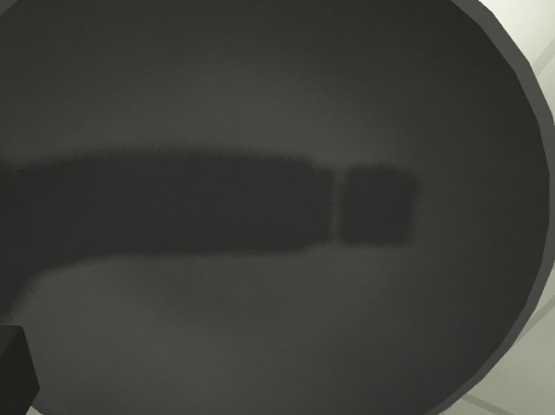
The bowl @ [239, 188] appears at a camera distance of 13.6 centimetres.
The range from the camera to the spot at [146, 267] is 14.6 centimetres.
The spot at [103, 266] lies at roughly 14.4 centimetres from the camera.
